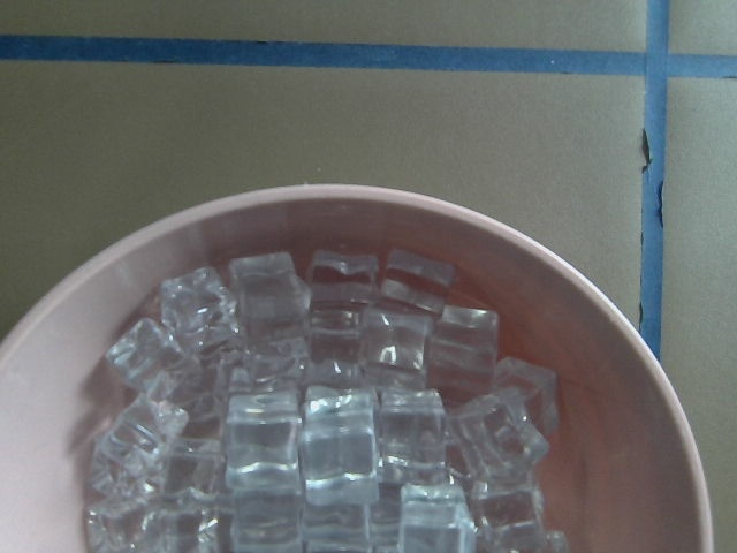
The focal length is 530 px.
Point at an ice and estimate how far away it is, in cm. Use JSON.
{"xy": [412, 415], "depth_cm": 17.8}
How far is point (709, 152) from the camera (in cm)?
24.0
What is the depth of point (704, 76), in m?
0.238
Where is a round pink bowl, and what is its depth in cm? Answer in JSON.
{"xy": [620, 472], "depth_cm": 16.9}
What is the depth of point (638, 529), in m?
0.164
